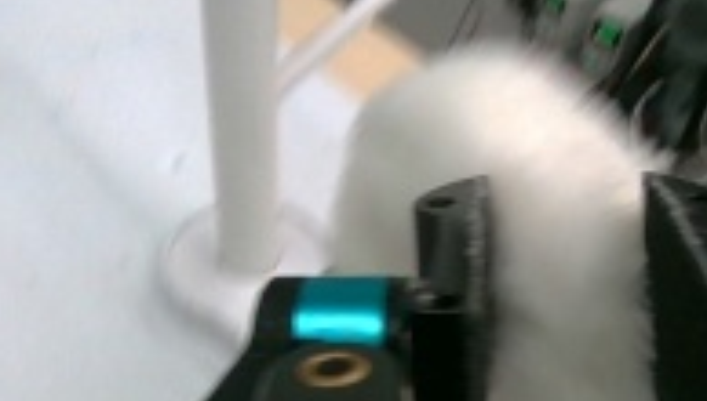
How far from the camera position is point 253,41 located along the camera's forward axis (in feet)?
0.75

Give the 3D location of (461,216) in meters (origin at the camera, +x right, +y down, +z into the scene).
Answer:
(0.014, 0.002, 0.100)

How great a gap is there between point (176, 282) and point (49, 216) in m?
0.07

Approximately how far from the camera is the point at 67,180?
0.33 metres

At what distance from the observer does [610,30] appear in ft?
5.17

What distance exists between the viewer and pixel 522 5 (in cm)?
179.0

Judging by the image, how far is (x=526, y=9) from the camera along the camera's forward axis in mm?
1774

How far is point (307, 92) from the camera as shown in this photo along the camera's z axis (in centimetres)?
39.2

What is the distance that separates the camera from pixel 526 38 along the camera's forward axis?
5.802 ft

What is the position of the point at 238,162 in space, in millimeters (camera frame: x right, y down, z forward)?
(-33, -11, 253)

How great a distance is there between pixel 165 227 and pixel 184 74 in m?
0.10

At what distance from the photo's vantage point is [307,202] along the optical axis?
332mm

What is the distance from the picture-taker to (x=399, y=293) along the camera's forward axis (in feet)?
0.29

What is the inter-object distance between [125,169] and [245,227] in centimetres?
9.1

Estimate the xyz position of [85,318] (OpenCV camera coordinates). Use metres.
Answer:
(-0.087, 0.040, 0.281)
